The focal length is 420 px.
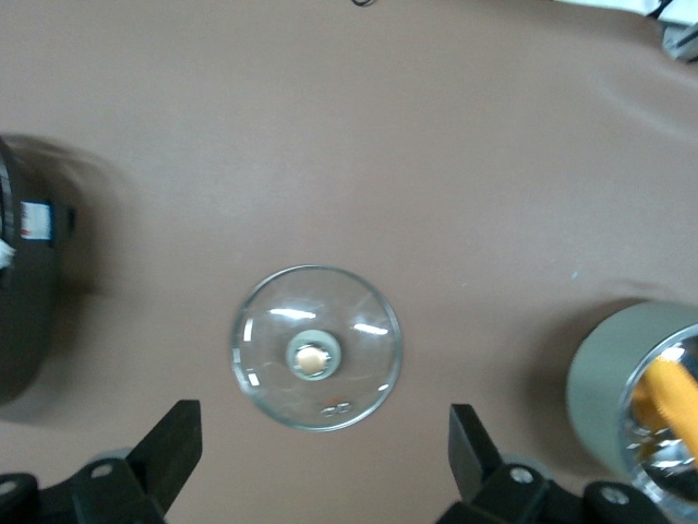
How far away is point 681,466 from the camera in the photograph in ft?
1.836

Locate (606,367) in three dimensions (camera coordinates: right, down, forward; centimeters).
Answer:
(30.8, 12.2, 50.7)

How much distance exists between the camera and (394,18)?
0.578 metres

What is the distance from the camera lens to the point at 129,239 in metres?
0.610

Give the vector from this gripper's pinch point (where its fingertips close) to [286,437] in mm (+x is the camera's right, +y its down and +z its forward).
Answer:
(-87, 188, 454)

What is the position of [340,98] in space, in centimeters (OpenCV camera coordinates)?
(-1.6, -23.4, 58.8)

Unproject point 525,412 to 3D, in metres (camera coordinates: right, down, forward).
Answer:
(0.248, 0.209, 0.604)

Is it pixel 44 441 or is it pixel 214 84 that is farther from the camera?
pixel 44 441

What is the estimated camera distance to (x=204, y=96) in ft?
1.947

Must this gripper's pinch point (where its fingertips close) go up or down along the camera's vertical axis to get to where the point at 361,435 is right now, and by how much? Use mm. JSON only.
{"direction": "down", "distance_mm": 183}

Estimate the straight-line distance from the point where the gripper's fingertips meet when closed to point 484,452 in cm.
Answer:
6.7

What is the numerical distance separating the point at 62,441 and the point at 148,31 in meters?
0.615

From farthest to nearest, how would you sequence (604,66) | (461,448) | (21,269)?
(604,66)
(21,269)
(461,448)

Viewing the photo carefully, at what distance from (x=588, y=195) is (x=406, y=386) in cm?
37.0

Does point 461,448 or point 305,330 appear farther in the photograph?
point 305,330

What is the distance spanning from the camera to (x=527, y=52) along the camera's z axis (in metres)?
0.575

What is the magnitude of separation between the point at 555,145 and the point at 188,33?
537 millimetres

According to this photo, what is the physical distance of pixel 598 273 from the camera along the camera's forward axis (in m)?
0.589

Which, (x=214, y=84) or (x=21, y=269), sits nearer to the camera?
(x=21, y=269)

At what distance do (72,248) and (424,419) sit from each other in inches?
22.46

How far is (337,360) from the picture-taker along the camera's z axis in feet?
1.892

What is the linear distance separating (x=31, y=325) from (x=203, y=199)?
27.4 cm

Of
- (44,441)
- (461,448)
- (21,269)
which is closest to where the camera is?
(461,448)

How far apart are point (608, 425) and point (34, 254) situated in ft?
2.358

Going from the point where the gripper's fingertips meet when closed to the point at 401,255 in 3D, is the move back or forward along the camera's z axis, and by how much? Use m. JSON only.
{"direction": "forward", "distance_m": 0.433}

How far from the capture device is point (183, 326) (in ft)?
2.016

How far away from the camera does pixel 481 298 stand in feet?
1.959
